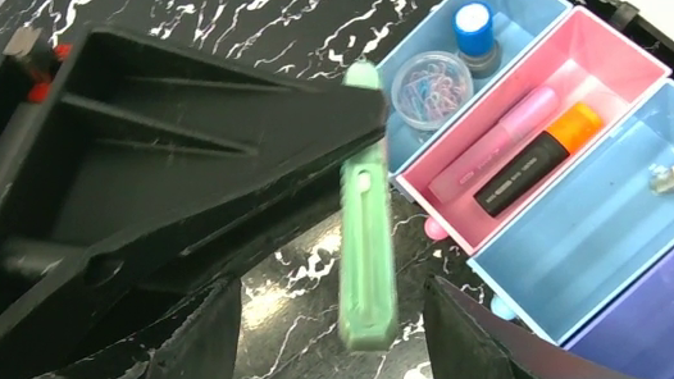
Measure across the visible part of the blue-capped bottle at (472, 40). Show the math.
Actual span ≈ 2.7 cm
Endpoints: (458, 44), (494, 36)
Span in the image = √((494 − 458)² + (44 − 36)²) = 37 px
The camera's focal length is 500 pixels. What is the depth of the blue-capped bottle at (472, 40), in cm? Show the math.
Depth = focal length × actual span ÷ span in the image = 500 × 2.7 ÷ 37 = 36.5 cm
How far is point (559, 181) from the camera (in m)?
0.318
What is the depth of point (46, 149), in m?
0.116
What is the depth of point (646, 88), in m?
0.336
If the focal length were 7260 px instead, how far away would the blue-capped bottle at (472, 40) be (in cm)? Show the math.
Depth = focal length × actual span ÷ span in the image = 7260 × 2.7 ÷ 37 = 529.8 cm
